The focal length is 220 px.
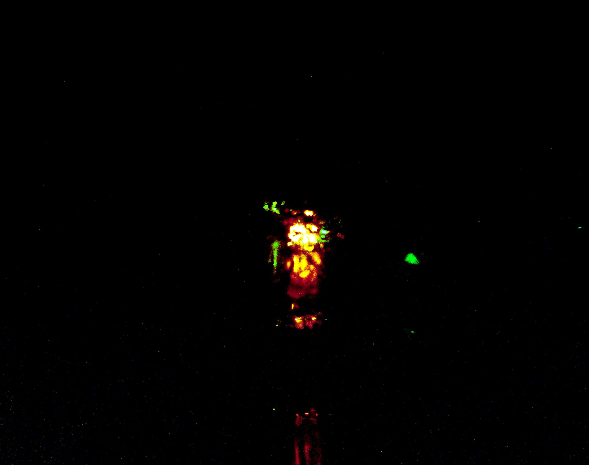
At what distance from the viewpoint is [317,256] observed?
13544 millimetres

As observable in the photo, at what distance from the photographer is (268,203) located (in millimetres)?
44862

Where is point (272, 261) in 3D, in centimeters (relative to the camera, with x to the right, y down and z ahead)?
(-128, 148, 1089)

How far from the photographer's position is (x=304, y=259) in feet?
57.8

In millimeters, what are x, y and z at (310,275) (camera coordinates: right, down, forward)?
(418, 1521, 7620)

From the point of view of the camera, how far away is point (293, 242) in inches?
692

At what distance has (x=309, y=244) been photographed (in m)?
17.6

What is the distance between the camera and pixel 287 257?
12984 mm

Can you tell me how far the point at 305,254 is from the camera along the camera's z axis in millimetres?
17679

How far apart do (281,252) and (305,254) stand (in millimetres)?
2334

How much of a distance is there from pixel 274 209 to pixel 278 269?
4129cm

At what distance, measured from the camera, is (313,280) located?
22.7 feet

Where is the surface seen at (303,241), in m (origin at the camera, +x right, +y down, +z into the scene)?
(0.40, 0.80, 17.64)

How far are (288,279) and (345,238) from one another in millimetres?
22222

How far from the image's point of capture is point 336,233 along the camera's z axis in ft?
152

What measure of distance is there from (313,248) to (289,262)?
7015 mm
